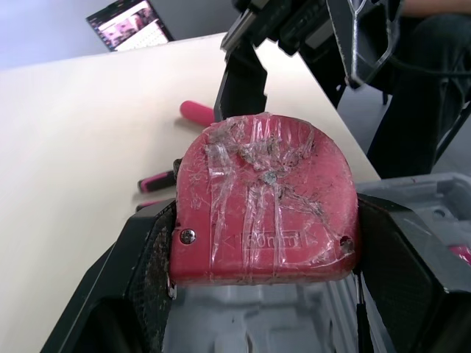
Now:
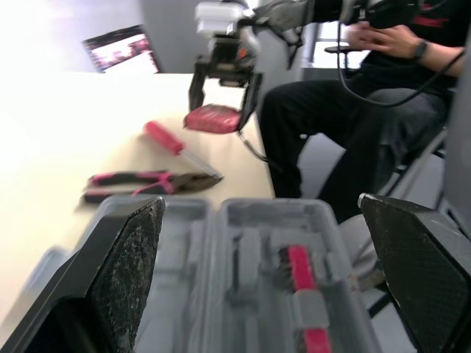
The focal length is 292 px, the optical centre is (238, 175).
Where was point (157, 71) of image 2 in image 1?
[168, 40]
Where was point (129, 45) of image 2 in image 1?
[133, 15]
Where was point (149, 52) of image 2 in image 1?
[156, 21]
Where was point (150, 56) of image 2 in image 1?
[157, 25]
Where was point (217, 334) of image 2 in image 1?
out of view
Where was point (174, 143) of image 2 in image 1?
hidden
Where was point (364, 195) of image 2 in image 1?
on the gripper
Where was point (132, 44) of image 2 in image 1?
[136, 14]
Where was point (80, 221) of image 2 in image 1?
hidden
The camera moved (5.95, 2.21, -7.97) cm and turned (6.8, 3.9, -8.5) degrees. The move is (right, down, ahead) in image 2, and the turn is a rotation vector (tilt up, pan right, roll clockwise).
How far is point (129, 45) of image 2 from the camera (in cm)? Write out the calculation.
In image 1: (133, 15)
Lens distortion: small
Corrected for the turn = (133, 15) rotated by (-6.8, -3.9, 8.5) degrees = (139, 40)
Shift in x = 139 − 129 = 10 px
Pixels from centre = 139 − 238 = -99 px
Depth = (focal length × move right − pixels from centre × move ahead) ÷ shift = (292 × 5.95 − (-99) × (-7.97)) ÷ 10 = (1737.4 − 789.03) ÷ 10 = 948.37 ÷ 10 = 94.8 cm
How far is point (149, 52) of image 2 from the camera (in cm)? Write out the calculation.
In image 1: (156, 21)
Lens distortion: small
Corrected for the turn = (156, 21) rotated by (-6.8, -3.9, 8.5) degrees = (160, 49)
Shift in x = 160 − 149 = 11 px
Pixels from centre = 160 − 238 = -78 px
Depth = (focal length × move right − pixels from centre × move ahead) ÷ shift = (292 × 5.95 − (-78) × (-7.97)) ÷ 11 = (1737.4 − 621.66) ÷ 11 = 1115.74 ÷ 11 = 101.4 cm
